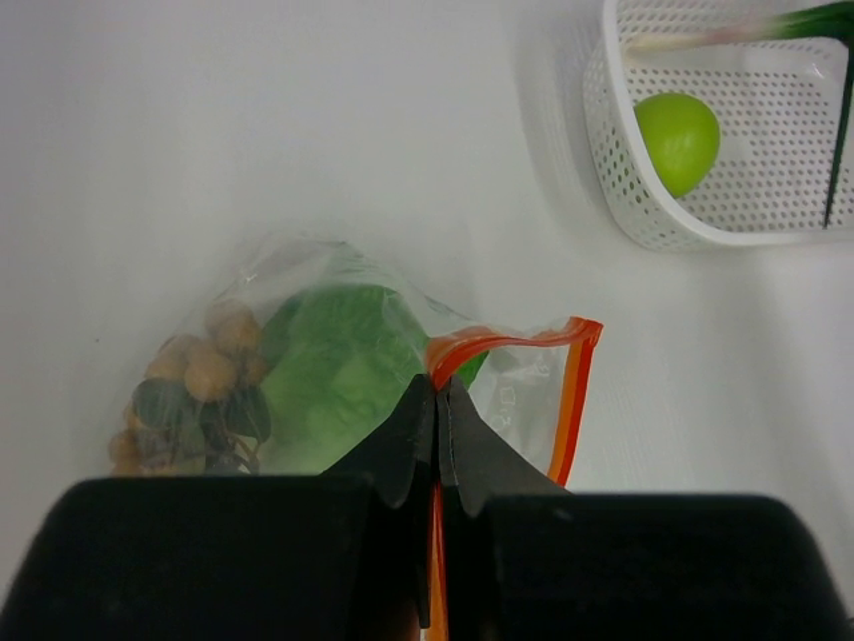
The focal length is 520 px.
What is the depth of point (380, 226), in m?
0.39
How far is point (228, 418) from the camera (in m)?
0.32
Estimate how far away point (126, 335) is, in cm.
33.7
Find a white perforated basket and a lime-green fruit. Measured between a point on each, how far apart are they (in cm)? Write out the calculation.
White perforated basket: at (771, 94), depth ≈ 51.1 cm
Lime-green fruit: at (681, 130), depth ≈ 38.1 cm
Gap across the image ≈ 17.5 cm
Depth gap = 51.1 - 38.1 = 13.0 cm
Straight-line distance = √(gap across the image² + depth gap²) = √(17.5² + 13.0²) = 21.8 cm
